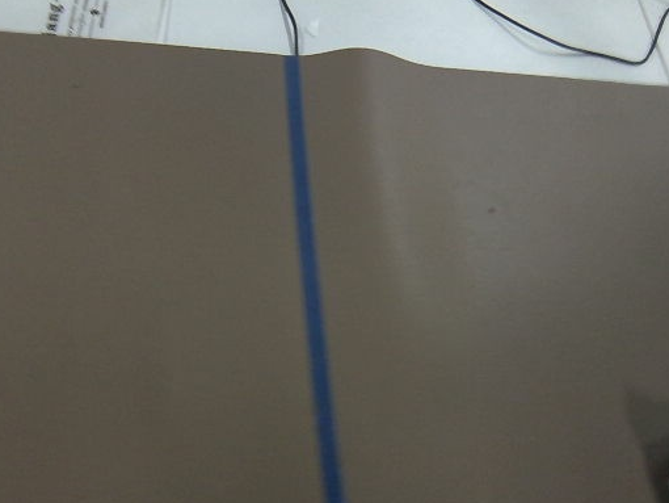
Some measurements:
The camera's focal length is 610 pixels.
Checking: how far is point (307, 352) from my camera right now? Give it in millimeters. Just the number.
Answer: 328
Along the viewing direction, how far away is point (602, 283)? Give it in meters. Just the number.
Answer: 0.384
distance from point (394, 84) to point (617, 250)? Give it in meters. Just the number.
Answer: 0.183
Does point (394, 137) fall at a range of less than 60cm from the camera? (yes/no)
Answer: yes
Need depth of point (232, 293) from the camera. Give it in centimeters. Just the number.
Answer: 33.5
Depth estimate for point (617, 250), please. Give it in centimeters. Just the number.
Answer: 39.7
